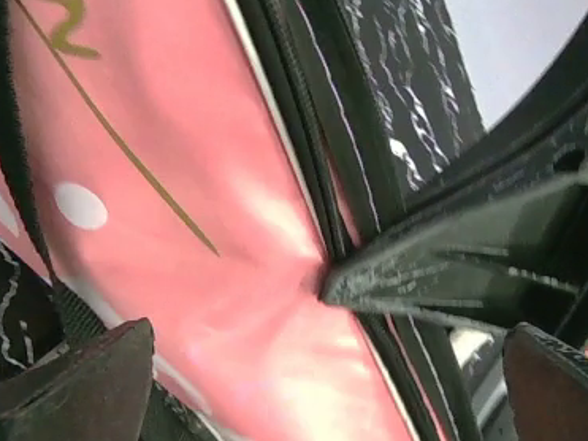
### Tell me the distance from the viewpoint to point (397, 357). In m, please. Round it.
0.20

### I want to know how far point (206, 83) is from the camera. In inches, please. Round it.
6

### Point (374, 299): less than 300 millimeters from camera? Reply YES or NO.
YES

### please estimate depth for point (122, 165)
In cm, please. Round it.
17

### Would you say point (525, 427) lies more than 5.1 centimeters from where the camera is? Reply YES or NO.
YES

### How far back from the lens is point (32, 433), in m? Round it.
0.09

